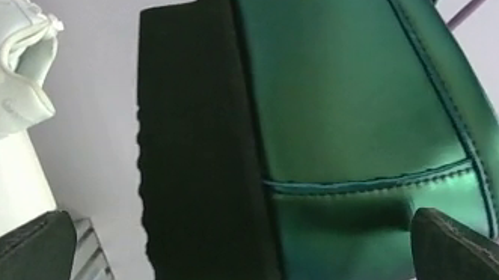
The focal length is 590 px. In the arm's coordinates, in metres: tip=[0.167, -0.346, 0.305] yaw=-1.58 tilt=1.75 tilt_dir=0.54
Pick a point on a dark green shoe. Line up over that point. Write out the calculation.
Dark green shoe: pixel (315, 109)
Going straight down, the gripper lands at: (239, 222)
Offset right in the picture ≈ -0.018 m (as if seen from straight overhead; perspective puts the point's pixel right of the landing spot)
Offset up in the picture ≈ 0.014 m
Picture right, in the arm's axes = (cos(yaw), sin(yaw)) = (cos(-1.58), sin(-1.58)) = (-0.009, -1.000)
Picture up, in the arm's axes = (-sin(yaw), cos(yaw)) = (1.000, -0.009)
Move = offset right × picture right + offset up × picture up = -0.018 × (-0.009, -1.000) + 0.014 × (1.000, -0.009) = (0.014, 0.018) m
New position = tip + move = (0.167, -0.346) + (0.014, 0.018) = (0.181, -0.328) m
Distance to move = √(0.014² + 0.018²) = 0.023 m
Already lined up (within 0.02 m)? 0.023 ≥ 0.02, so no
